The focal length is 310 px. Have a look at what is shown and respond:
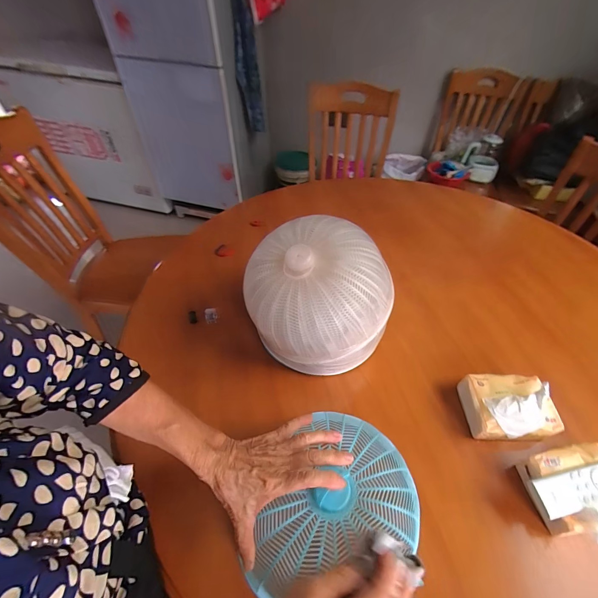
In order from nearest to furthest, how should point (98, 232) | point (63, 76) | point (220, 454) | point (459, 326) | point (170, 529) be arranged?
point (220, 454)
point (170, 529)
point (459, 326)
point (98, 232)
point (63, 76)

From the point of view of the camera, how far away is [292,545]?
305mm

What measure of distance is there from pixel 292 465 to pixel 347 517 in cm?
8.0

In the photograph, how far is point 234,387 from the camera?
0.556m

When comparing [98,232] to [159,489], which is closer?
[159,489]

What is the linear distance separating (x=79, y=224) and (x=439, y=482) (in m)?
1.429

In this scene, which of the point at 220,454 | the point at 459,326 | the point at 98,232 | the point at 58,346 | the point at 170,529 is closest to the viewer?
the point at 58,346

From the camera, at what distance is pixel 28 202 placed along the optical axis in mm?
1097

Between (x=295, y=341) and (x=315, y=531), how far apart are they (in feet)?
0.777

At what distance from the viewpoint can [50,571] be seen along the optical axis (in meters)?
0.202

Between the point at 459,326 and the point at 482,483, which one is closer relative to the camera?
the point at 482,483

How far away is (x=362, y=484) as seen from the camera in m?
0.340

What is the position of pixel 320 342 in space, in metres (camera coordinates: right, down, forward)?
(0.033, 0.065, 0.448)

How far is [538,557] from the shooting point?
364 millimetres

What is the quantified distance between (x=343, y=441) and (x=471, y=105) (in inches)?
87.86

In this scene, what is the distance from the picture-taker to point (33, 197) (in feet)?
3.655

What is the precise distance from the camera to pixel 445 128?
2025 mm

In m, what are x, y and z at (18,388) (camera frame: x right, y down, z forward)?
(-0.229, 0.076, 0.268)

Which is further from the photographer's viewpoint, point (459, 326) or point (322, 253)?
point (459, 326)

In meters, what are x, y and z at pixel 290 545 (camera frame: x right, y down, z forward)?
(-0.008, 0.256, 0.305)

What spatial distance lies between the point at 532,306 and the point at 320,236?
1.819 feet

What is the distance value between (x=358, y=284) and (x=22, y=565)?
15.58 inches

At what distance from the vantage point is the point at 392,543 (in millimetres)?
285
